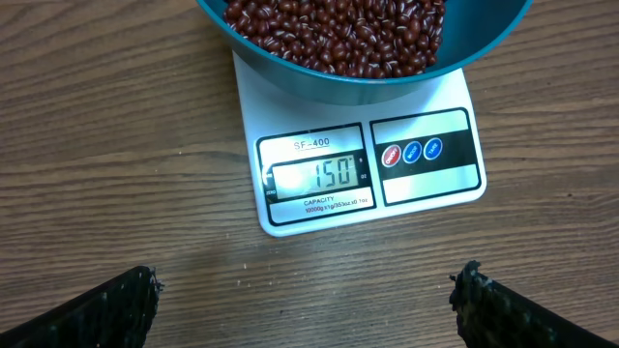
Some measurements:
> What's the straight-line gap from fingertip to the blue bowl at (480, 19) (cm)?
15.8 cm
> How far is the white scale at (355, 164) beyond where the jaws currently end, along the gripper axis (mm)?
112 mm
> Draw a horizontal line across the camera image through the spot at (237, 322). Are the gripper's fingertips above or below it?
above
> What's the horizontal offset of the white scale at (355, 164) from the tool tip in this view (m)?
0.029 m right
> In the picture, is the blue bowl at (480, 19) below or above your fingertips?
above
